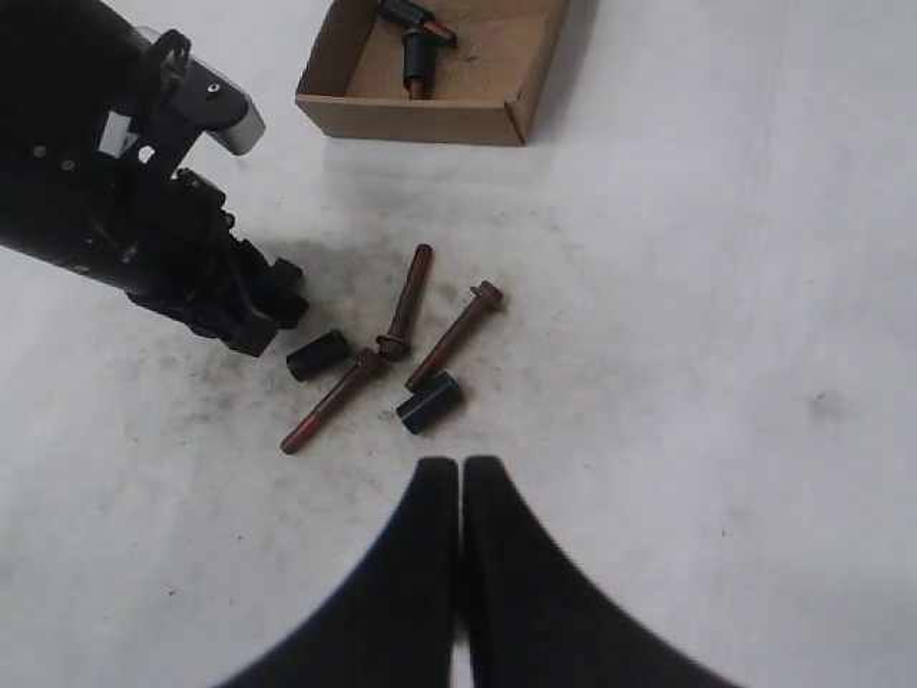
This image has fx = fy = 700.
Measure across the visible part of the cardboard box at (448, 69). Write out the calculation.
Real size ≈ 16.5 cm
Edge pixels: (306, 65), (546, 73)
Size in the image = √((546 − 306)² + (73 − 65)²) = 240 px
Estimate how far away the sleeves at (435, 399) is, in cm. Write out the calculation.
Real size ≈ 3.7 cm
Edge pixels: (404, 426), (456, 382)
Size in the image = √((456 − 404)² + (426 − 382)²) = 68 px
Depth = focal length × real size ÷ size in the image = 700 × 3.7 ÷ 68 = 38.1 cm
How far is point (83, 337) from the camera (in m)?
0.49
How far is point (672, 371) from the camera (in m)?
0.35
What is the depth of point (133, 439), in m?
0.45
